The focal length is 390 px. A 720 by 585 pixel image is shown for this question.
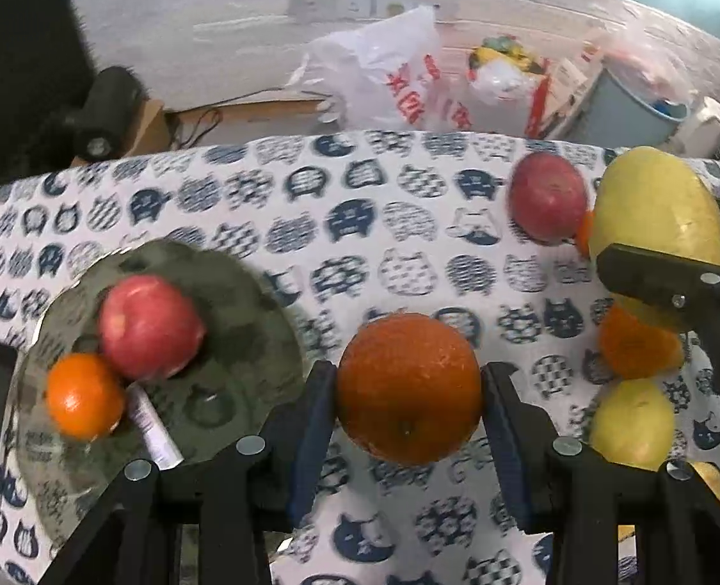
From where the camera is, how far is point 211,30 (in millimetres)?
660

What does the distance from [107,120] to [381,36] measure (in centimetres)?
57.4

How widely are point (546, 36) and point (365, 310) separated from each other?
833 millimetres

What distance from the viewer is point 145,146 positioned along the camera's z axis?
0.744m

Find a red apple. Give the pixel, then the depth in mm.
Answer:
(149, 328), 224 mm

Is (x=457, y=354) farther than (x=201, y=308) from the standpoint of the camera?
No

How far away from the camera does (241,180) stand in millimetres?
321

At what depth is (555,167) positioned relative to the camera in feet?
0.896

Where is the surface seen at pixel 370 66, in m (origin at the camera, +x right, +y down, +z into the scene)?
(0.009, -0.403, 0.621)

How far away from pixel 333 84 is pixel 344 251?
1.705 feet

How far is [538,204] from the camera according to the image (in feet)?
0.903

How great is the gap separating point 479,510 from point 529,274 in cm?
19.1

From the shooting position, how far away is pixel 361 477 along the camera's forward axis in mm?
224

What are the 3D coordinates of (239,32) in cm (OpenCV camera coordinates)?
(-27.5, -54.1, 67.6)

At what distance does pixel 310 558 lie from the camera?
0.207 meters

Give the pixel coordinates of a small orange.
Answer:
[85,397]

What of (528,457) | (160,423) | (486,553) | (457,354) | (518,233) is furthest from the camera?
(518,233)

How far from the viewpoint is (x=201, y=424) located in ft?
0.833

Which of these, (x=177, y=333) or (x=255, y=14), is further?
(x=255, y=14)

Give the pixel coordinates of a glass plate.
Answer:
(242, 299)
